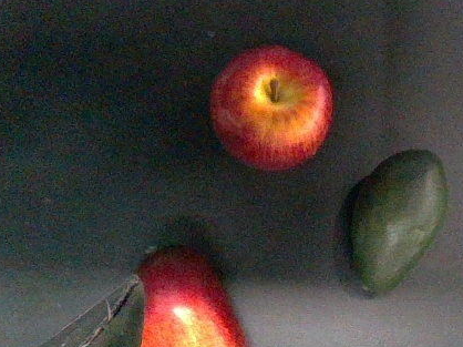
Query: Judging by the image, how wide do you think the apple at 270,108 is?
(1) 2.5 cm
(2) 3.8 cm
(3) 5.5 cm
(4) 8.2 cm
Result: 4
